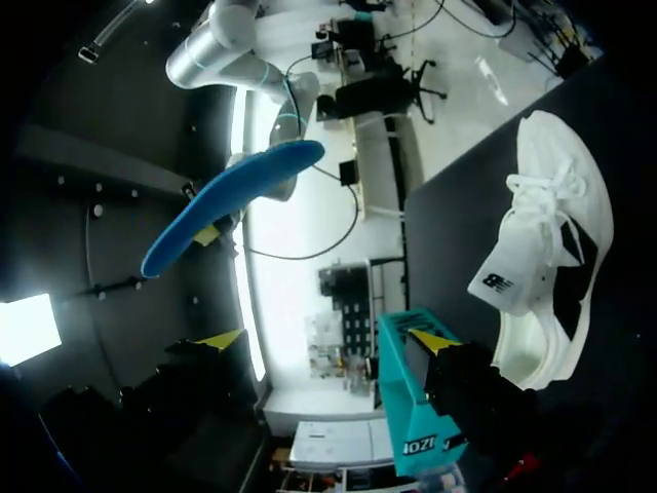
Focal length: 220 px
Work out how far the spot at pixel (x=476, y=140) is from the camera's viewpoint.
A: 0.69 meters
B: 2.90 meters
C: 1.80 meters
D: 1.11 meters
D: 1.11 meters
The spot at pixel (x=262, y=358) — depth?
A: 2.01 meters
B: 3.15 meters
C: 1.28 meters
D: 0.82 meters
B: 3.15 meters
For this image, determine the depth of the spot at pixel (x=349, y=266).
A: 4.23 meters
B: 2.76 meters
B: 2.76 meters
